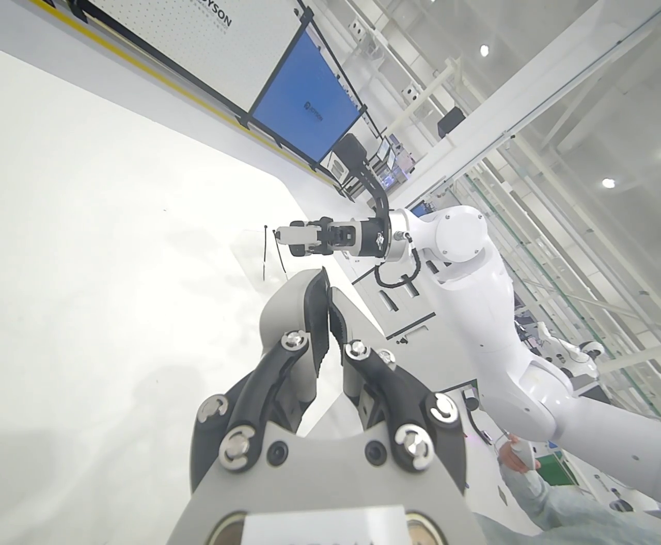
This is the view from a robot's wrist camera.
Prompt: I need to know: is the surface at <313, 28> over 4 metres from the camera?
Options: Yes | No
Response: No

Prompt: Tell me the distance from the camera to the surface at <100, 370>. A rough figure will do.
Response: 0.2 metres

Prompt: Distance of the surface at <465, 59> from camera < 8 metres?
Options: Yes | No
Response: Yes

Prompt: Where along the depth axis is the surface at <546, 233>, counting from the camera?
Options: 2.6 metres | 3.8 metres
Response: 3.8 metres

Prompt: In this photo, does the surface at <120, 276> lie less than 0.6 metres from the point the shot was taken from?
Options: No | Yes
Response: Yes

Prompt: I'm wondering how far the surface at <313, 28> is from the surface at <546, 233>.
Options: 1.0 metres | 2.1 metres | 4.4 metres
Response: 4.4 metres

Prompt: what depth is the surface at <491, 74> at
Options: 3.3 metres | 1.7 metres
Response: 3.3 metres

